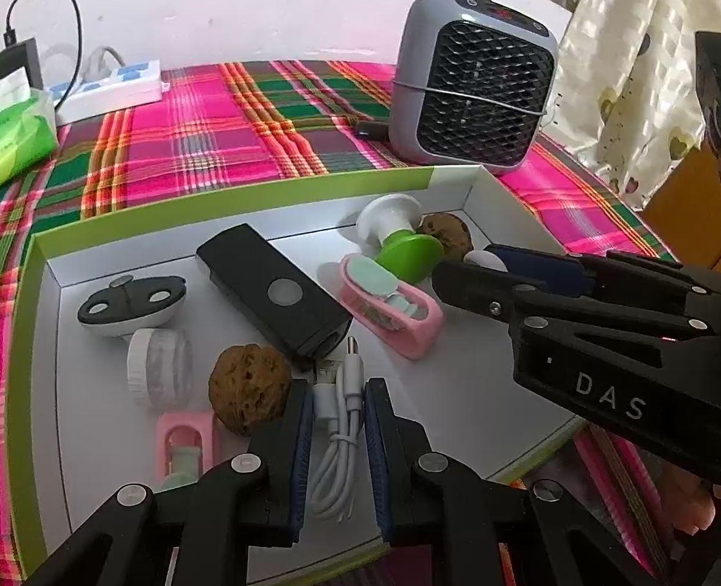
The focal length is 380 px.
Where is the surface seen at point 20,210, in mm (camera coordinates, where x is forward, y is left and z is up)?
(162, 217, 54)

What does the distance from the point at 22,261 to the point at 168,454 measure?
148mm

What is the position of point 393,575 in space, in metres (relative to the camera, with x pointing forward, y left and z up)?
(0.098, -0.013, -0.092)

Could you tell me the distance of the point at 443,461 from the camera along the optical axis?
0.08m

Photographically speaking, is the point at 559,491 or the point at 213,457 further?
the point at 213,457

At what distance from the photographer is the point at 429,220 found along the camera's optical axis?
179 millimetres

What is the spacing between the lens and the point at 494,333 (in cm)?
17.1

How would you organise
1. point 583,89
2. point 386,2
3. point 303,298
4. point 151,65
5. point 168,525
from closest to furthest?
1. point 168,525
2. point 303,298
3. point 151,65
4. point 386,2
5. point 583,89

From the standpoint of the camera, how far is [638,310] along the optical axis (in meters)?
0.09

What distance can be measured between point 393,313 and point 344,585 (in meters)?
0.10

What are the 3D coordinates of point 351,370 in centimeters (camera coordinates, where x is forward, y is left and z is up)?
(12.0, 0.3, -2.5)

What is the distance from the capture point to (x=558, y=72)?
57.1cm

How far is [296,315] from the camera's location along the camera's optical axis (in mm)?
131

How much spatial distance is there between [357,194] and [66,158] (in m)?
0.23

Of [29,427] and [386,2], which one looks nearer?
[29,427]

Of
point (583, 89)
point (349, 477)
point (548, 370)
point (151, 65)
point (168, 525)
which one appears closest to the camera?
point (168, 525)

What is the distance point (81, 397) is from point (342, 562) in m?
0.11

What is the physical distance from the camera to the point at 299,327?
0.422 feet

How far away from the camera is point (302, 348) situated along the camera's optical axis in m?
0.12

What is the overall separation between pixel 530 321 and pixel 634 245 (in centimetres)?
27.9

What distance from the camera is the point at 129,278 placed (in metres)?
0.14

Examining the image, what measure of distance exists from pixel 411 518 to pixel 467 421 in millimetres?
80

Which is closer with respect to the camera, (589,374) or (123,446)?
(589,374)
